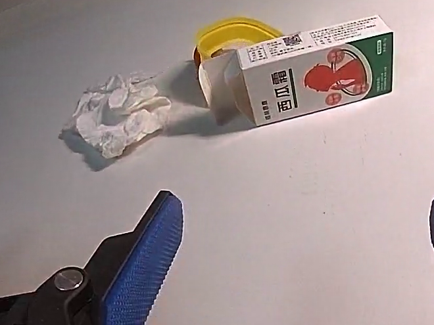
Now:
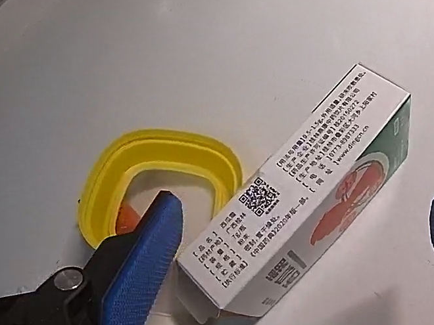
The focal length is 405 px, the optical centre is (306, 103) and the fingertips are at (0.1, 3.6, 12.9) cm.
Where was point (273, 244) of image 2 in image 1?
[284, 56]
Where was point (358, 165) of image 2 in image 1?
[346, 48]
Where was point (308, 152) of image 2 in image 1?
[326, 33]
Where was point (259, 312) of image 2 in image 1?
[258, 118]
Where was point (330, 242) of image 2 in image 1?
[319, 105]
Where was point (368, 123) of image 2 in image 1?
[363, 32]
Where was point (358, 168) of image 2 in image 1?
[345, 51]
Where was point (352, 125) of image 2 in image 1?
[355, 31]
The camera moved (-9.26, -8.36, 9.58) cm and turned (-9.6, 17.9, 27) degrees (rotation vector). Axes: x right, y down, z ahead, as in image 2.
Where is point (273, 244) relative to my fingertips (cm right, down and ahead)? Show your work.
Same point in image 1: (284, 56)
Lens distortion: small
Without the rotation = (284, 56) rotated by (9.6, -17.9, -27) degrees = (113, 30)
Disparity in y = 30 - 244 = -214 px
Pixels from centre = 30 - 103 = -73 px
Depth = (focal length × move down - pixels from centre × move ahead) / disparity = (405 × (-8.36) - (-73) × 9.58) / (-214) = (-3385.8 - (-699.34)) / (-214) = -2686.46 / (-214) = 12.6 cm
Right of the camera ≈ -1.1 cm
Down from the camera ≈ 4.6 cm
Offset = (right, down, depth) - fingertips = (-1.1, 4.6, 12.6) - (0.1, 3.6, 12.9) = (-1.2, 1.0, -0.3) cm
Is that point where the fingertips would close? yes
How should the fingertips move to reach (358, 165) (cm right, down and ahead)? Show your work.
Same point in image 1: (346, 48)
Lens distortion: small
Without the rotation = (346, 48) rotated by (9.6, -17.9, -27) degrees = (173, -6)
Disparity in x = 173 - 358 = -185 px
Pixels from centre = 173 - 306 = -133 px
Depth = (focal length × move right - pixels from centre × move ahead) / disparity = (405 × (-9.26) - (-133) × 9.58) / (-185) = (-3750.3 - (-1274.14)) / (-185) = -2476.16 / (-185) = 13.4 cm
Right of the camera = (x - centre x) × depth / focal length = (358 - 306) × 13.4 / 405 = 1.7 cm
Down from the camera = (y - centre y) × depth / focal length = (165 - 103) × 13.4 / 405 = 2.1 cm
Offset = (right, down, depth) - fingertips = (1.7, 2.1, 13.4) - (0.1, 3.6, 12.9) = (1.6, -1.5, 0.5) cm
Is that point where the fingertips would close? maybe
